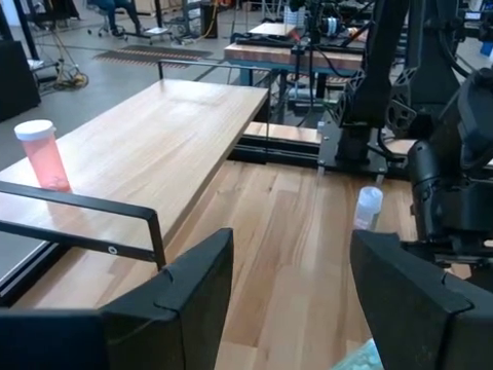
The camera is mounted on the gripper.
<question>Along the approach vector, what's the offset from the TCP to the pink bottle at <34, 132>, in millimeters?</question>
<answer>162 millimeters</answer>
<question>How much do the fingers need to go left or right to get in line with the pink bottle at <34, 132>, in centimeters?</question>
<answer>Left by 19.5 centimeters</answer>
